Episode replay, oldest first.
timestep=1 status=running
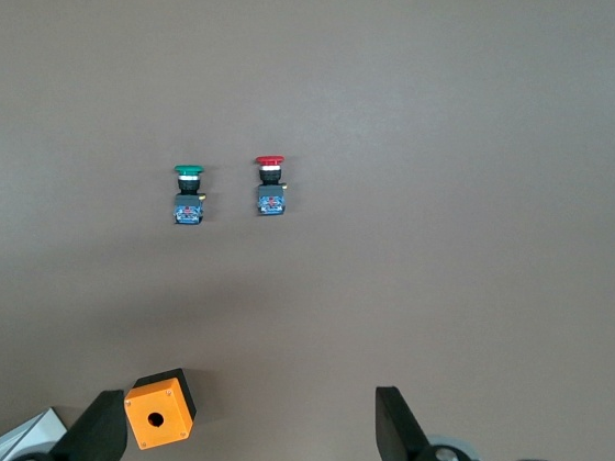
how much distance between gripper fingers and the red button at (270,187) Roughly 0.423 m
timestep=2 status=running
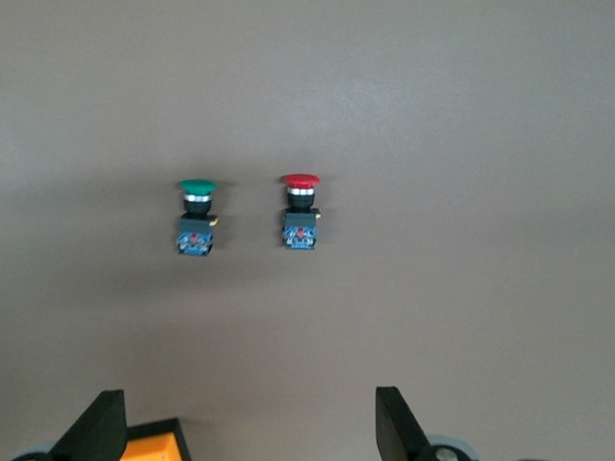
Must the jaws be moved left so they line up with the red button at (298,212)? No
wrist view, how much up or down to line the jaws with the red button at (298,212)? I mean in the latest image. Up by 0.056 m
